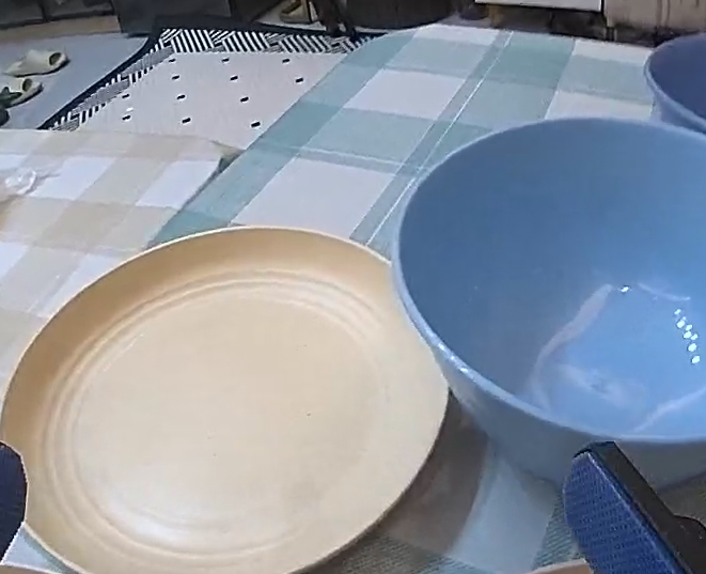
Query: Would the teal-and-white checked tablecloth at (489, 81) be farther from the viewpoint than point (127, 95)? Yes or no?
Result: no
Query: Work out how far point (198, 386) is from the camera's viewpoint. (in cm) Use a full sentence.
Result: Relative to the camera, point (198, 386) sits at a depth of 34.9 cm.
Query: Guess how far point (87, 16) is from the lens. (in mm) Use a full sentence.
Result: The estimated depth of point (87, 16) from the camera is 2600 mm.
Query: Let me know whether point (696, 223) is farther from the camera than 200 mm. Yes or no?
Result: yes
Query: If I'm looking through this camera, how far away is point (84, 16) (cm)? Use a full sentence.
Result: Looking through the camera, point (84, 16) is about 260.3 cm away.
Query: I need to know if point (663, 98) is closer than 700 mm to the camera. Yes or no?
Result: yes
